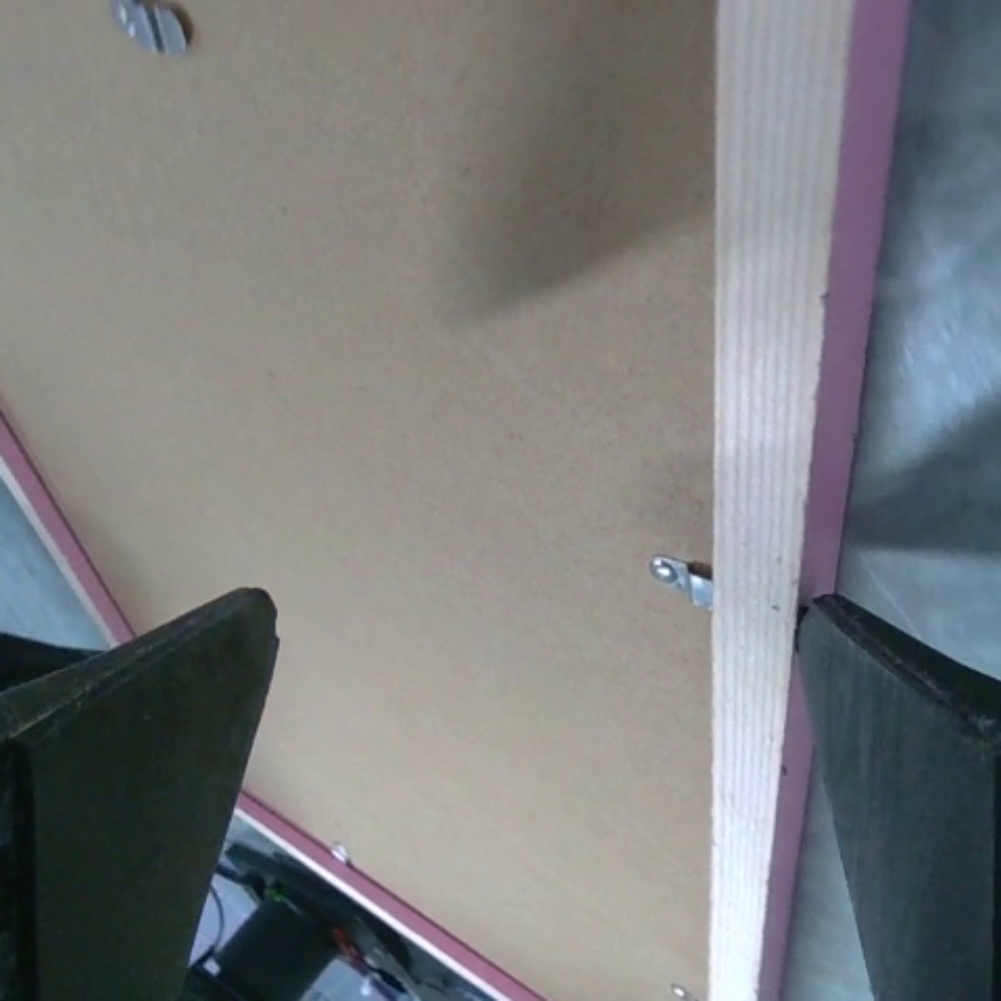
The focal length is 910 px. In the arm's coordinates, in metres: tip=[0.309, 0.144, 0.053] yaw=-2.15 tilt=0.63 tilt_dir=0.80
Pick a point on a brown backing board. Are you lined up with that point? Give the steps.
Brown backing board: pixel (324, 245)
Going straight down, the gripper lands at: (652, 489)
Offset right in the image: about -0.079 m
Offset up in the image: about 0.027 m
Image right, in the arm's axes = (cos(yaw), sin(yaw)) = (cos(-2.15), sin(-2.15)) = (-0.547, -0.837)
Image up, in the arm's axes = (-sin(yaw), cos(yaw)) = (0.837, -0.547)
Move = offset right * image right + offset up * image up = -0.079 * (-0.547, -0.837) + 0.027 * (0.837, -0.547) = (0.066, 0.051) m
New position = tip + move = (0.309, 0.144) + (0.066, 0.051) = (0.375, 0.195) m
Length of the move = sqrt(0.066^2 + 0.051^2) = 0.083 m
Lined up (within 0.02 m)? 0.083 >= 0.02, so no
